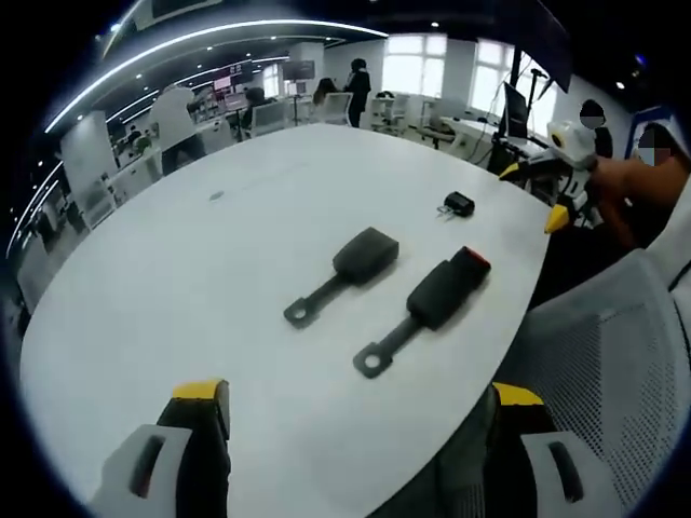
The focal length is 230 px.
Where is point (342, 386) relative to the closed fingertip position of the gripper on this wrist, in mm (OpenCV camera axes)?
(-15, 40, 68)

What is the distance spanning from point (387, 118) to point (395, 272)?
4192mm

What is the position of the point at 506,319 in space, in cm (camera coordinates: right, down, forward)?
(18.5, 5.6, 23.3)

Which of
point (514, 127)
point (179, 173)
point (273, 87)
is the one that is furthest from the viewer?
point (273, 87)

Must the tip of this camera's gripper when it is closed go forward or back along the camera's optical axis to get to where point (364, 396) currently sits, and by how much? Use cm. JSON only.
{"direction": "forward", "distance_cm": 6.3}

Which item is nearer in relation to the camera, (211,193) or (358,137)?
(211,193)

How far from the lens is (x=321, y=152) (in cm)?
57.2

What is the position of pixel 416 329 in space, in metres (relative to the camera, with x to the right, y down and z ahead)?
(0.062, 0.056, 0.224)

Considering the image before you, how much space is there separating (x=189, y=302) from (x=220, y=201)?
0.848 feet

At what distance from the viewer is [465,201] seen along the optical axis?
14.76 inches

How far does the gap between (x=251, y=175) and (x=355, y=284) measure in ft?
1.36

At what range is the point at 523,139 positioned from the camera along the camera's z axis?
2.448 ft

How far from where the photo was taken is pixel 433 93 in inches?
124.60

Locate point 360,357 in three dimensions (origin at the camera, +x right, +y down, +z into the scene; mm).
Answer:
(4, 77, 202)

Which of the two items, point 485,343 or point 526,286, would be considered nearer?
point 485,343

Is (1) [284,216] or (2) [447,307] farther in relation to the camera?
(1) [284,216]

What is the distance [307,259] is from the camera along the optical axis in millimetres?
287

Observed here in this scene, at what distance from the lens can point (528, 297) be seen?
257 mm

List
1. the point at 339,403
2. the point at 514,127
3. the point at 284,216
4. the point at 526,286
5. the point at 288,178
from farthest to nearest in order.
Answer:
the point at 514,127 > the point at 288,178 > the point at 284,216 > the point at 526,286 > the point at 339,403

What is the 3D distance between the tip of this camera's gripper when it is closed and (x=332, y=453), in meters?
0.09

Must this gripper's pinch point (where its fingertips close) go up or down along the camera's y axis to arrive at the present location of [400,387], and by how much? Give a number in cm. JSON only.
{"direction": "down", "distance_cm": 4.3}

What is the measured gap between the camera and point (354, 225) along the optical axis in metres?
0.34

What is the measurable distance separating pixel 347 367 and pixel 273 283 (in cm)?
13.1

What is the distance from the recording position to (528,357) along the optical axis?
18.5 centimetres

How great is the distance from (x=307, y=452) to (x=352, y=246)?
0.22 meters

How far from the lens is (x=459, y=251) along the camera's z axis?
0.901ft

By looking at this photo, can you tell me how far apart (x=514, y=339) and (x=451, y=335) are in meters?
0.09
